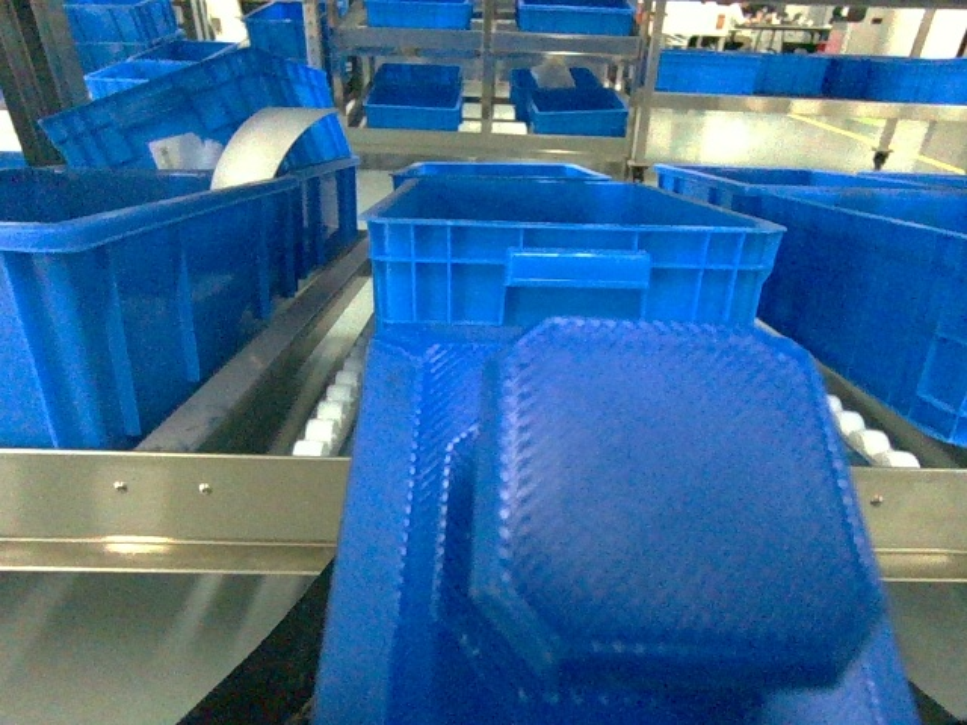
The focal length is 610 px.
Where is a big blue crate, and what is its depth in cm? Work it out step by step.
Position in the image: (469, 249)
Opposite edges: (370, 249), (773, 255)
Span in the image = sqrt((773 - 370)**2 + (255 - 249)**2) = 403 px
True span ~ 31.0 cm
Depth = focal length * true span / span in the image = 610 * 31.0 / 403 = 46.9 cm
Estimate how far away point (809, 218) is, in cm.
68.6
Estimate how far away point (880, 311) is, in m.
0.567
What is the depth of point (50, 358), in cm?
37.8
